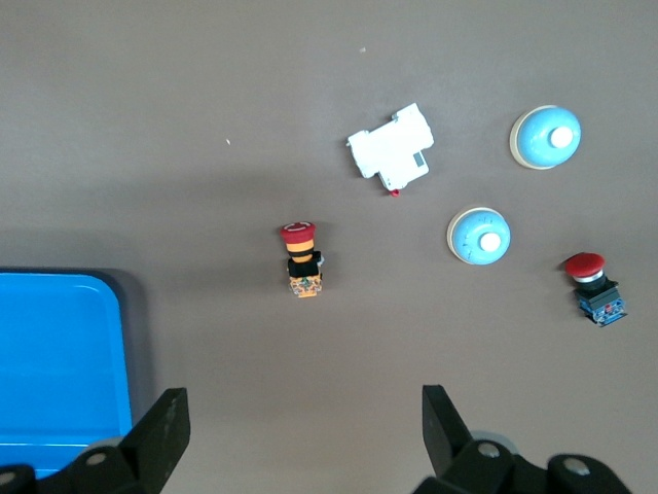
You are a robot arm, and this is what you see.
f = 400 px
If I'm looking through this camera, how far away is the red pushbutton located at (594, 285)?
About 42.6 centimeters.
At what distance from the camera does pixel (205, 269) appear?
About 45.4 centimeters.
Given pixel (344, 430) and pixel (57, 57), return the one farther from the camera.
Pixel (344, 430).
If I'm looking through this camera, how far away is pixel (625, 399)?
About 49.0 centimeters.
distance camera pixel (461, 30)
About 39.4 centimeters.
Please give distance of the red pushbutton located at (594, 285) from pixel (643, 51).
About 24.1 centimeters.
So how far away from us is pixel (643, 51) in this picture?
About 39.8 centimeters.
